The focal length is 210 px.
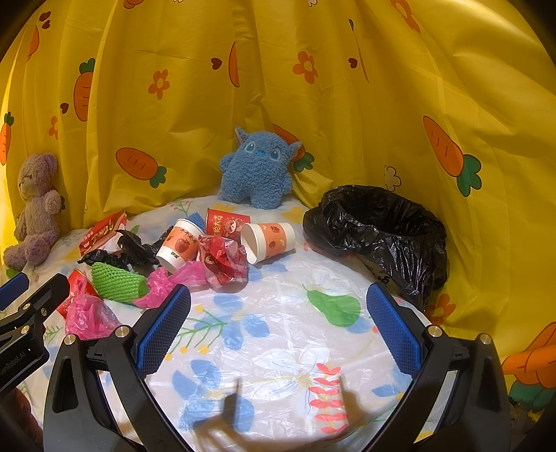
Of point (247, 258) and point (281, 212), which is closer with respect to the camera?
point (247, 258)

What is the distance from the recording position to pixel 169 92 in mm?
401

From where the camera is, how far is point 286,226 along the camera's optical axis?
1.260 feet

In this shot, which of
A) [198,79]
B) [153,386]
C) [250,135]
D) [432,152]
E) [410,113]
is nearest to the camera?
[153,386]

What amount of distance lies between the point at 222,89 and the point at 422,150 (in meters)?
0.483

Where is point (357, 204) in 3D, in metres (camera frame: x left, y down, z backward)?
(-0.197, -0.056, -0.497)

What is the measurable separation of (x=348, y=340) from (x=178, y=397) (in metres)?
0.217

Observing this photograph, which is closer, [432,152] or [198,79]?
[432,152]

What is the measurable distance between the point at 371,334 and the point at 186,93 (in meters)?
0.596

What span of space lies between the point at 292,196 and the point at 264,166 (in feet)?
0.467

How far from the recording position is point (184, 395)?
0.538 feet

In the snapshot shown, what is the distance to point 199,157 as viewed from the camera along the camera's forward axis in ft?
1.673

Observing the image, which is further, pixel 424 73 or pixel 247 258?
pixel 247 258

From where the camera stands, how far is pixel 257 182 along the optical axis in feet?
1.736

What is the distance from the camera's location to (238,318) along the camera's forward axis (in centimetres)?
26.9

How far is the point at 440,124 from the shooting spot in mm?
221

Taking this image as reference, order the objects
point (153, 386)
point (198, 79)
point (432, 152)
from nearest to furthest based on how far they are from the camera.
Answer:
point (153, 386), point (432, 152), point (198, 79)

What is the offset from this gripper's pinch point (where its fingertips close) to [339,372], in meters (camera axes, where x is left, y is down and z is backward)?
(-0.070, 0.128, -0.066)

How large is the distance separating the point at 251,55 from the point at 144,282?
22.74 inches

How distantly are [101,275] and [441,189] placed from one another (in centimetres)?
62.0

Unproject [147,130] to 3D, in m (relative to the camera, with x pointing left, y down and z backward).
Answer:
(0.349, -0.259, -0.457)

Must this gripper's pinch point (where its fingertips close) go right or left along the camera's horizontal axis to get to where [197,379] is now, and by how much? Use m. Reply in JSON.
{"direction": "left", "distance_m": 0.091}

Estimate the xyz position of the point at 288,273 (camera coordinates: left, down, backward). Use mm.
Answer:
(-18, 76, -350)

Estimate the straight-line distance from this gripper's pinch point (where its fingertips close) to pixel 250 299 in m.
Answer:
0.190

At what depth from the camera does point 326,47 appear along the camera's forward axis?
403mm

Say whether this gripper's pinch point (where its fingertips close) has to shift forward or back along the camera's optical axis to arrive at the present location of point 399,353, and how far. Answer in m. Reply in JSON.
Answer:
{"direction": "back", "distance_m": 0.062}

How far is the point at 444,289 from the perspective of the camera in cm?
31.5
